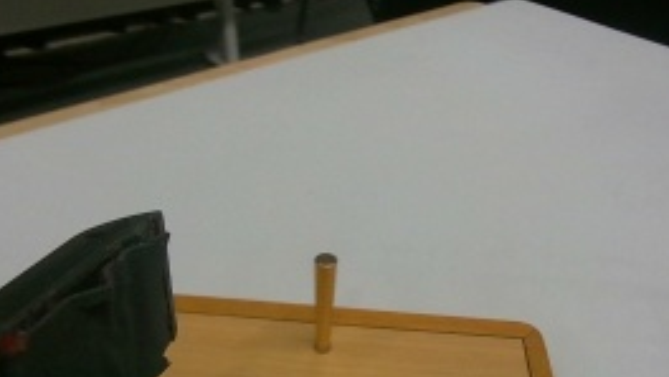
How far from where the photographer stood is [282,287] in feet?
0.852

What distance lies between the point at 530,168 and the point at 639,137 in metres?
0.105

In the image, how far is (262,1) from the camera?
2.542 meters

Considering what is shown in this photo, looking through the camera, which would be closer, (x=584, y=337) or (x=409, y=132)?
(x=584, y=337)

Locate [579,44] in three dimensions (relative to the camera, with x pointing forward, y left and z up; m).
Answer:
(0.537, -0.245, 0.145)

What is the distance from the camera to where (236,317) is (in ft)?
0.709

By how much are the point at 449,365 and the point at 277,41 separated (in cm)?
209.9

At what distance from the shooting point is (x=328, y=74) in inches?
18.05

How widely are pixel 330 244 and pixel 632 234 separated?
17.0 cm

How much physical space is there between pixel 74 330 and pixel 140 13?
2351mm

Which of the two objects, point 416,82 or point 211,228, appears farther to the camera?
point 416,82

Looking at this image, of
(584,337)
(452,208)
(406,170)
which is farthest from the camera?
(406,170)

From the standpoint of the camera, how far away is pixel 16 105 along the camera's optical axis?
1.682 meters

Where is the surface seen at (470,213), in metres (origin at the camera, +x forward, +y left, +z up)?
(0.307, -0.077, -0.014)

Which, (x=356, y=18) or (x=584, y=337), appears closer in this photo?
(x=584, y=337)

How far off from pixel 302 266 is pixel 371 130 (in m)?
0.144

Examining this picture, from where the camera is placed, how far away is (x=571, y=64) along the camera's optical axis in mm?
491

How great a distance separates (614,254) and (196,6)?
2.369m

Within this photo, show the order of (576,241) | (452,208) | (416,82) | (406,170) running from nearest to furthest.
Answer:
1. (576,241)
2. (452,208)
3. (406,170)
4. (416,82)

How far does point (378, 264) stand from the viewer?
0.273 meters

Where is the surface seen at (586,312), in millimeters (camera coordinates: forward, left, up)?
(247, -119, -59)

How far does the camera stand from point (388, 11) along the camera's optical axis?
135.5 cm

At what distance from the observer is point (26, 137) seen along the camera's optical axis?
1.206 feet
